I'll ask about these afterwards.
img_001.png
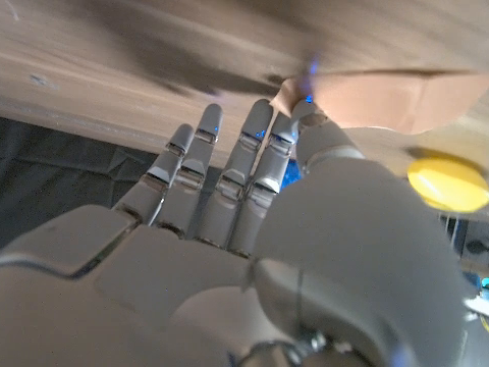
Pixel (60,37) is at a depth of 0.13 meters.
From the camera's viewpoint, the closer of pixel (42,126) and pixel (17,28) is pixel (17,28).
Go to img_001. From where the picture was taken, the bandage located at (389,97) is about 0.13 meters away.
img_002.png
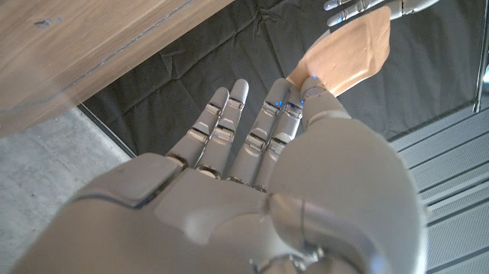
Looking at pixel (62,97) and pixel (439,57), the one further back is pixel (439,57).
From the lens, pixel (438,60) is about 0.73 meters away.
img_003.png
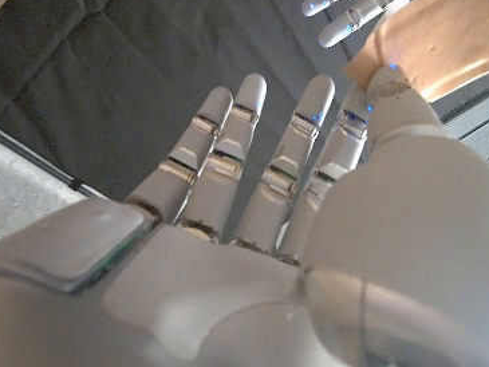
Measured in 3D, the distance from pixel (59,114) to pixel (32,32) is 0.17 meters.
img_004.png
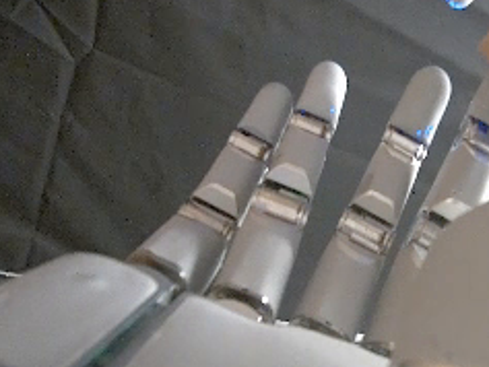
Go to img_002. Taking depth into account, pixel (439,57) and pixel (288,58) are 0.66 meters apart.
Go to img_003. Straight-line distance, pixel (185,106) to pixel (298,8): 0.34 meters.
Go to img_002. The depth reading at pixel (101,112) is 0.72 meters.
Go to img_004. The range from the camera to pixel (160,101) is 0.74 meters.
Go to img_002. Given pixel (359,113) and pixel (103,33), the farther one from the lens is pixel (359,113).
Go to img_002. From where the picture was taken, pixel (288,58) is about 0.70 meters away.
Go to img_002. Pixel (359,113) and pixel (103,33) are 0.94 meters apart.
